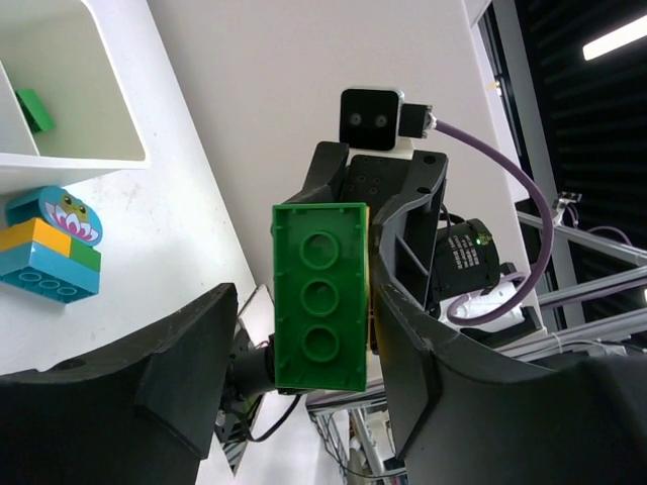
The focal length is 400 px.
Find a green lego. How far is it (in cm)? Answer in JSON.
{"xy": [319, 237], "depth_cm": 14.1}
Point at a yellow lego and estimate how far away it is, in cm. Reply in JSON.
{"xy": [36, 231], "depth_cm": 27.1}
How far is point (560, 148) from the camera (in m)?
3.711
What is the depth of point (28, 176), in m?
0.240
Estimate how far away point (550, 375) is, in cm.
4.2
